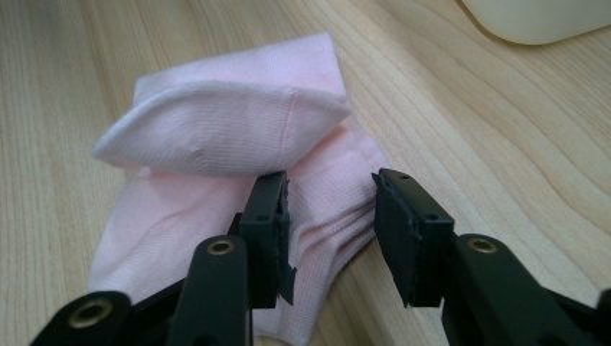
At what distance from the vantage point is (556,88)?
13.3cm

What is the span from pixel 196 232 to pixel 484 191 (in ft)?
0.335

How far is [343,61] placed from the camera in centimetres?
14.4

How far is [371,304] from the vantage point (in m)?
0.102

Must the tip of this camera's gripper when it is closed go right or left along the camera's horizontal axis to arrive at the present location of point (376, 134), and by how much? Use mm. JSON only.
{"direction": "right", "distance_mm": 20}

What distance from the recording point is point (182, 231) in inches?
3.57

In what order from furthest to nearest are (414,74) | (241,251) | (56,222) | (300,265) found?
1. (414,74)
2. (56,222)
3. (300,265)
4. (241,251)

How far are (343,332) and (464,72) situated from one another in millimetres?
119

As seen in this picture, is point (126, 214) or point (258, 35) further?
point (258, 35)

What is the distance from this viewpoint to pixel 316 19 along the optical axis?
0.511 feet

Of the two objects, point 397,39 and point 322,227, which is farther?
point 397,39

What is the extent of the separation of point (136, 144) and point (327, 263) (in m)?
0.059

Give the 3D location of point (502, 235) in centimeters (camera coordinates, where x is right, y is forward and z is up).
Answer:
(6.9, 10.9, -2.2)

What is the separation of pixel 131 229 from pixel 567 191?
0.150 meters

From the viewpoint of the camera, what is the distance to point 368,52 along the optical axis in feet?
0.477

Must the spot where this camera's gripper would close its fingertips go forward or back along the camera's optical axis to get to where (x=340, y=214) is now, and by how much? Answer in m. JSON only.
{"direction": "back", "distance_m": 0.019}

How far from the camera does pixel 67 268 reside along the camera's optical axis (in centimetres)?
11.0

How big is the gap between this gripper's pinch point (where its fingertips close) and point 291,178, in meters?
0.019

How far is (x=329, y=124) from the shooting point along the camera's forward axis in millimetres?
94

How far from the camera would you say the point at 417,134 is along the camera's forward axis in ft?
0.416

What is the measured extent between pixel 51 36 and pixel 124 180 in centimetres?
9.8

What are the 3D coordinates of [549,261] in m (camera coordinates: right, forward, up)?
(0.083, 0.105, -0.030)

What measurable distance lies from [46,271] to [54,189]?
32 mm

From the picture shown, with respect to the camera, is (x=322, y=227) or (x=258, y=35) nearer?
(x=322, y=227)

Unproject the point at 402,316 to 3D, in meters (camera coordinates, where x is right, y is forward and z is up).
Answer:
(0.031, 0.100, -0.046)

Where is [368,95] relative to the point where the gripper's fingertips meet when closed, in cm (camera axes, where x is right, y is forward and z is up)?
(1.9, 2.3, 4.0)

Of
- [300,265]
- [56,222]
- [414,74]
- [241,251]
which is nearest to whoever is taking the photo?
[241,251]
